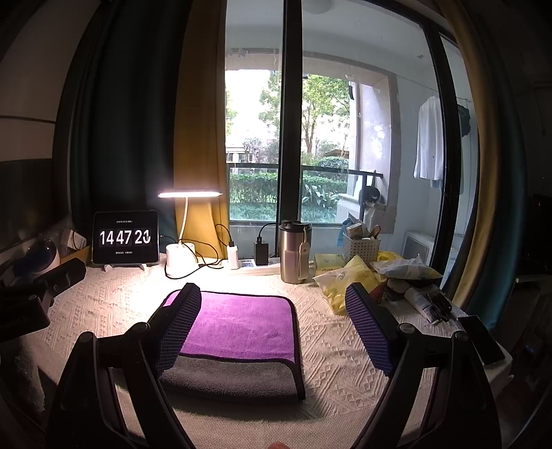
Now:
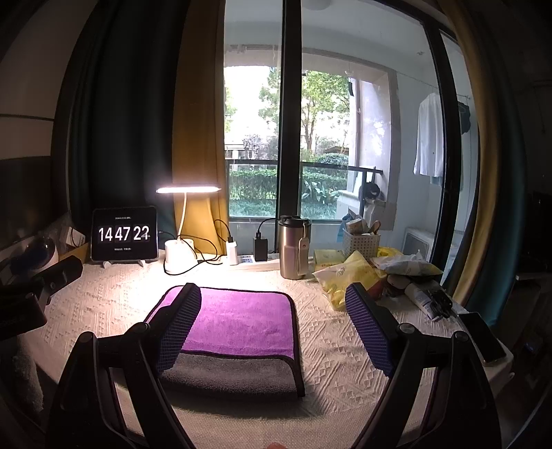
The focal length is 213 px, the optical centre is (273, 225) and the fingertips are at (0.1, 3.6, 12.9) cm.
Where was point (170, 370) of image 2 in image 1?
[172, 372]
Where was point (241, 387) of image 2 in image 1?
[243, 390]
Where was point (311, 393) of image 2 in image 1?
[311, 396]
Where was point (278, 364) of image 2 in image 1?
[279, 367]
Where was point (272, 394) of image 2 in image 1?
[273, 397]
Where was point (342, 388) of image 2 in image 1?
[342, 391]
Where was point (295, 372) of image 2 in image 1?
[295, 376]
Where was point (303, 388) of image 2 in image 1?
[304, 391]
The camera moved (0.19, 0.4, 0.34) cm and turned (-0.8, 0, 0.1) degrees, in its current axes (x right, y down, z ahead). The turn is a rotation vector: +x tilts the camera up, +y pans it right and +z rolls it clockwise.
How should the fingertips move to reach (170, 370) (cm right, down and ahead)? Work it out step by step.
Same point in image 1: (172, 372)
Lens distortion: too large to triangulate
Estimated depth ≈ 22.7 cm
Right of the camera ≈ -14.7 cm
Down from the camera ≈ 20.7 cm
Offset = (right, down, depth) - fingertips = (-14.7, 20.7, 22.7) - (0.1, 3.6, 12.9) = (-14.8, 17.1, 9.8) cm
Between the fingers? no
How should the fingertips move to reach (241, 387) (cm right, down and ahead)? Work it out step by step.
Same point in image 1: (243, 390)
Lens distortion: too large to triangulate
Estimated depth ≈ 21.5 cm
Right of the camera ≈ -4.1 cm
Down from the camera ≈ 20.9 cm
Offset = (right, down, depth) - fingertips = (-4.1, 20.9, 21.5) - (0.1, 3.6, 12.9) = (-4.2, 17.3, 8.6) cm
Between the fingers? no
